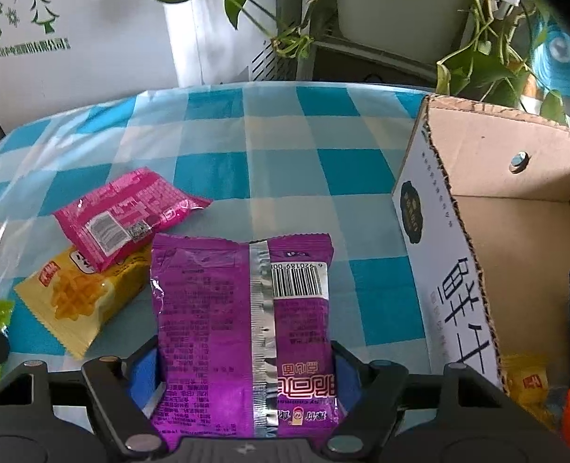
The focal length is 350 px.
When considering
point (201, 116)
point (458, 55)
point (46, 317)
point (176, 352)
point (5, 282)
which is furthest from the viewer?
point (201, 116)

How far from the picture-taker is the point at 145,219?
0.630 ft

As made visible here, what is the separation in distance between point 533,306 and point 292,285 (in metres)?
0.175

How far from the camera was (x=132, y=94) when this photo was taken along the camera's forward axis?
0.354m

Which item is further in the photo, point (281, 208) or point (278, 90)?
point (278, 90)

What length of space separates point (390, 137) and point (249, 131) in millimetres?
126

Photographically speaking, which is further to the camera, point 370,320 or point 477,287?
point 370,320

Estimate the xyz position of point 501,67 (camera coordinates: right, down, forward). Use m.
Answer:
(0.191, -0.142, 0.235)

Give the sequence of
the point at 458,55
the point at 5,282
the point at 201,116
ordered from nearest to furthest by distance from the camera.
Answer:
1. the point at 5,282
2. the point at 458,55
3. the point at 201,116

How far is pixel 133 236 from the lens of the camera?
0.183 meters

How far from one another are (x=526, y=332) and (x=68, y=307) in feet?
0.881

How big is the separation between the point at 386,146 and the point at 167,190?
0.186 meters

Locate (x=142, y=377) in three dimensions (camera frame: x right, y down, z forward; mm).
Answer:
(-43, 45, 95)

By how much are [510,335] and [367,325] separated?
0.310 ft

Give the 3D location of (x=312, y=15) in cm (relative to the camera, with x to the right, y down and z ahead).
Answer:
(5.2, -33.9, 47.2)

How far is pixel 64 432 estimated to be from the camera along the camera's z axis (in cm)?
4.7

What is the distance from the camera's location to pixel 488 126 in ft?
0.608

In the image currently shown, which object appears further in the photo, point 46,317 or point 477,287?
point 46,317

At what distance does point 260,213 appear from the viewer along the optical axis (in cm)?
22.9

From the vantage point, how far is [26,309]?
0.561 feet

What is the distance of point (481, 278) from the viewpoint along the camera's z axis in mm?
128

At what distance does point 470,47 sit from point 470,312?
0.755 feet

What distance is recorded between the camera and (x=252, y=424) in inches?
4.13
